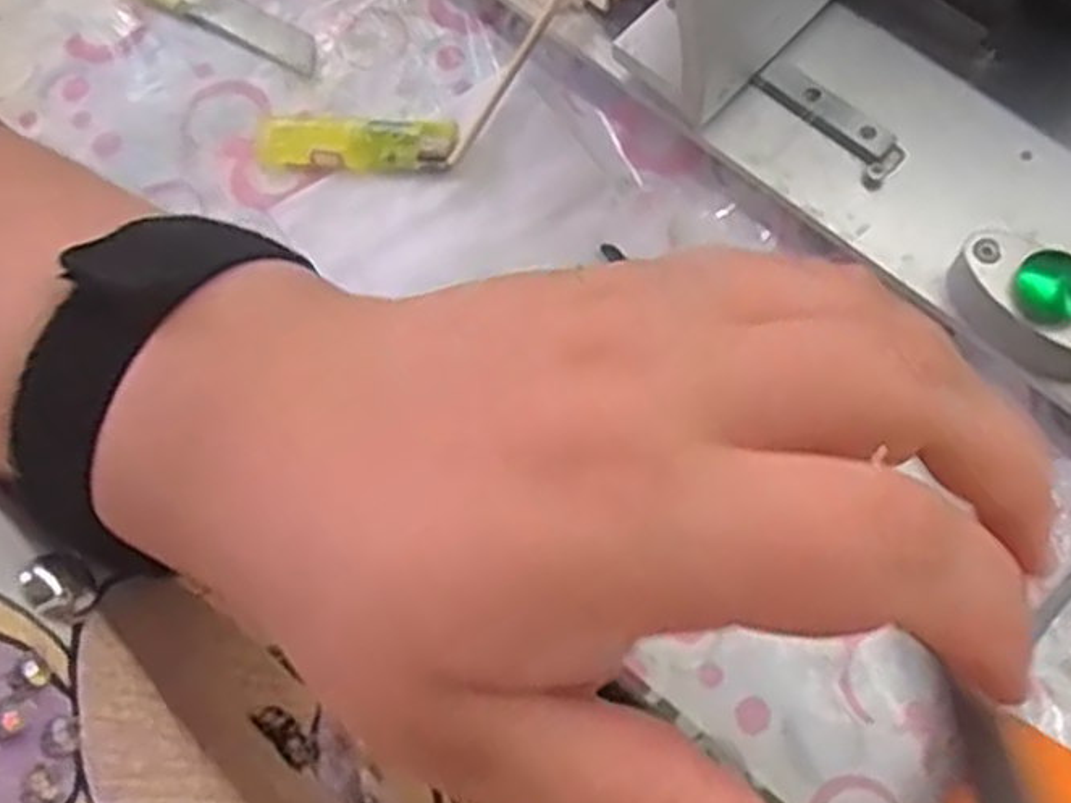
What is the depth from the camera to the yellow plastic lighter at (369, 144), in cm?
43.3
